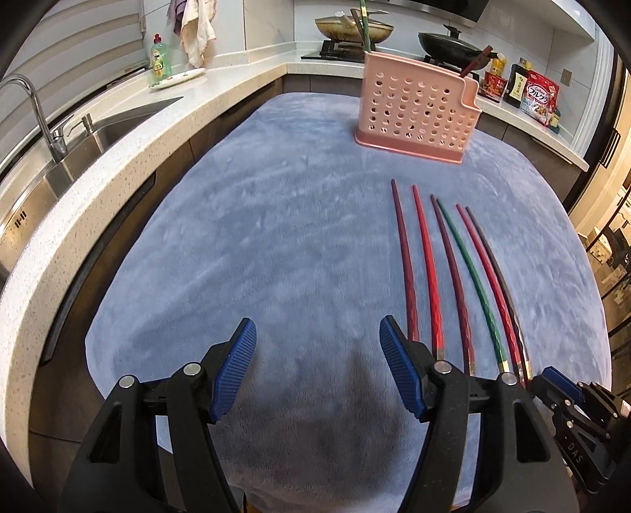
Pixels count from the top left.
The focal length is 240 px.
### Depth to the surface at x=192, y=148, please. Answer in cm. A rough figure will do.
35 cm

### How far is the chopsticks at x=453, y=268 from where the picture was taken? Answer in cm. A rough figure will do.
20 cm

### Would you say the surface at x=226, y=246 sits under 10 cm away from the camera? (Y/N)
N

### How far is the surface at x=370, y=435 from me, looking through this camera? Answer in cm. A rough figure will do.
13 cm

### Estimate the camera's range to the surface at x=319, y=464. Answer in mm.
114 mm

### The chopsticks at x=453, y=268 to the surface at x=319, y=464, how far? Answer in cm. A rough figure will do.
20 cm

